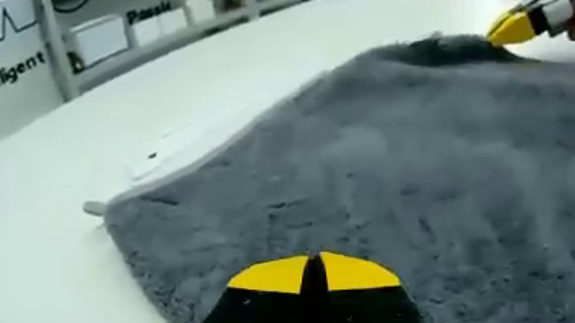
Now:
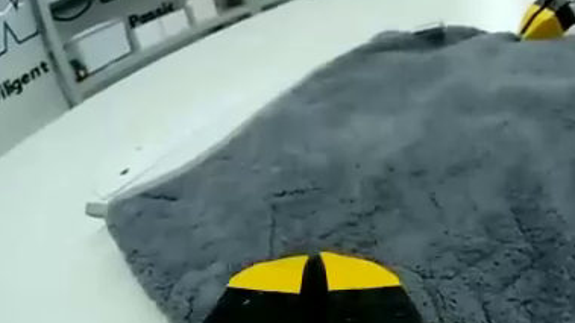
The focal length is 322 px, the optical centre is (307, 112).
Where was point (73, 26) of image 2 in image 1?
[72, 18]
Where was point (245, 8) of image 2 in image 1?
[242, 11]
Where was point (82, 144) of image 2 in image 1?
[91, 132]
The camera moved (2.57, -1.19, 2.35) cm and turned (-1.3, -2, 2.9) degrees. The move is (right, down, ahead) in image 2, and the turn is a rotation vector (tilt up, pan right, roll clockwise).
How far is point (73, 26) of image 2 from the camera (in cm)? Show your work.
Match in image 1: (72, 18)
Lens distortion: too large to triangulate
Depth ~ 179.4 cm
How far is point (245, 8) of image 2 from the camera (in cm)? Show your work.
Match in image 1: (242, 11)
Lens distortion: too large to triangulate
Depth ~ 240.5 cm
